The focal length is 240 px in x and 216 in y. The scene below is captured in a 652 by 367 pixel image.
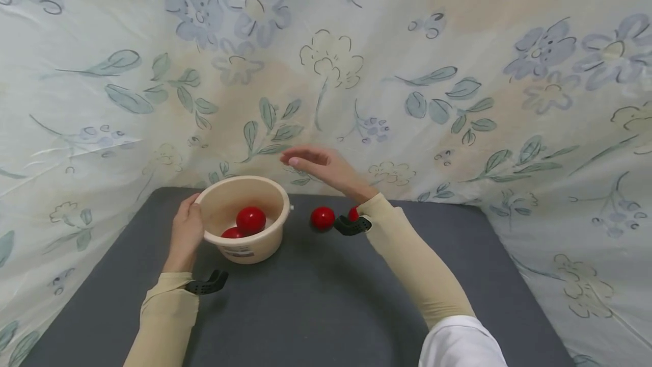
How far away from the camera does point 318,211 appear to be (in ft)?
2.080

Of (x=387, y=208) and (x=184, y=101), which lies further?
(x=184, y=101)

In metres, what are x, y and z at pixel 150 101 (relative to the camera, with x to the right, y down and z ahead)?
(-0.321, -0.168, 0.442)

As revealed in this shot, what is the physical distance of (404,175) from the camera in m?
0.666

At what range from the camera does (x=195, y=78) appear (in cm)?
45.6

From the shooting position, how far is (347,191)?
383 millimetres

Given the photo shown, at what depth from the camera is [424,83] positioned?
47.0 centimetres

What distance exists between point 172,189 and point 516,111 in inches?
36.05

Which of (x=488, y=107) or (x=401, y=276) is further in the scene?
(x=488, y=107)

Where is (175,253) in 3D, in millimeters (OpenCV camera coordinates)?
(-247, 128, 396)

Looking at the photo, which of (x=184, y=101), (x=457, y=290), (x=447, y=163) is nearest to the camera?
(x=457, y=290)

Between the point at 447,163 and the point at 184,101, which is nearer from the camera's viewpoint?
the point at 184,101

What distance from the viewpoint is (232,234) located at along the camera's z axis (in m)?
0.560

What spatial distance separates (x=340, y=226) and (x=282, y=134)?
278 mm

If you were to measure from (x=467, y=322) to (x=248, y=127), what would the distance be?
1.817 ft

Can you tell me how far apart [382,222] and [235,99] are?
0.407m

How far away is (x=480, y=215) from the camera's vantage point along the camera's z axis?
740 mm

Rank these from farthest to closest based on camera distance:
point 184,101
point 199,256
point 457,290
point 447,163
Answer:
point 447,163 → point 199,256 → point 184,101 → point 457,290

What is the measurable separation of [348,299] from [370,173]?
34.9cm

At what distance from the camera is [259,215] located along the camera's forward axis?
1.868 ft

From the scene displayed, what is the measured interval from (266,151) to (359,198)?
297mm

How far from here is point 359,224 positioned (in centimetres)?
39.5

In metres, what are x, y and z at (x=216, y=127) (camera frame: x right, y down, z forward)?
(-0.257, -0.149, 0.569)
